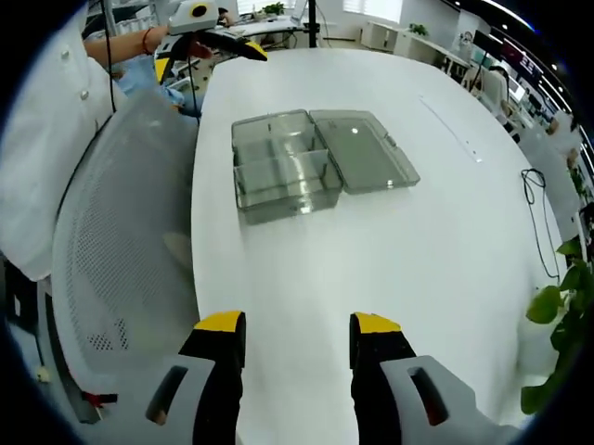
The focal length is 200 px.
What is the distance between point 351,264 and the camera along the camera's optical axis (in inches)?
8.33

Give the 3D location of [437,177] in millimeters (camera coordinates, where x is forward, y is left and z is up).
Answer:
(264, -238, 84)

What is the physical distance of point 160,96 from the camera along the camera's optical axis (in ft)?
0.760

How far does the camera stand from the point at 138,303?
138 mm

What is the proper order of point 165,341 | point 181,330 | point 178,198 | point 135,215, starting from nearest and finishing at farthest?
point 165,341
point 181,330
point 135,215
point 178,198

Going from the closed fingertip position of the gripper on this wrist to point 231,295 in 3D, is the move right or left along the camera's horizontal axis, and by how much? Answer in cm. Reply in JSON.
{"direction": "left", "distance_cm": 7.7}

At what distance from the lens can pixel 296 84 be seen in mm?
391

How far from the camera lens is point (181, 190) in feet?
0.925

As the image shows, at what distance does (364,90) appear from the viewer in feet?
1.252

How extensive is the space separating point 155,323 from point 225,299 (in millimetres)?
86

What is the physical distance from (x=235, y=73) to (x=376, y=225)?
1.991 feet

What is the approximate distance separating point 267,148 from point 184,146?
0.546 ft

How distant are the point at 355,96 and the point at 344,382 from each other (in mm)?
515

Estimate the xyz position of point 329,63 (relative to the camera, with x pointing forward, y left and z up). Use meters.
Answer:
(0.471, -0.104, 0.537)

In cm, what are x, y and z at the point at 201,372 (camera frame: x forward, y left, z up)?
(5.0, 3.4, -5.2)

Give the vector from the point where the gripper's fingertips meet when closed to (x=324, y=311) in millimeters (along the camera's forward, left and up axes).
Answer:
(66, -24, -26)

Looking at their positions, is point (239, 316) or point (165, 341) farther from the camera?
point (165, 341)

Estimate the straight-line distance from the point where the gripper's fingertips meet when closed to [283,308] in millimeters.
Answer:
75

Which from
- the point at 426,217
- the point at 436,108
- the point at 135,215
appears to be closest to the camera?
the point at 135,215

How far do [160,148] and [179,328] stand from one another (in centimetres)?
27.4

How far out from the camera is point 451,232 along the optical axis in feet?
0.731

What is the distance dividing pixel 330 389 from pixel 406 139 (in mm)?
406

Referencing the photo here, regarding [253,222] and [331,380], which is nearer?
[331,380]

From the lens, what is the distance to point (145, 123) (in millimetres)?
216

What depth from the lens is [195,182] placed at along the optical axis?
267 millimetres

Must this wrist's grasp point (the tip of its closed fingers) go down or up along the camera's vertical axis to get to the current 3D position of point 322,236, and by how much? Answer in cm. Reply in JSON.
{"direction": "up", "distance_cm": 5.0}

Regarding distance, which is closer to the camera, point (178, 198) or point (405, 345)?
point (405, 345)
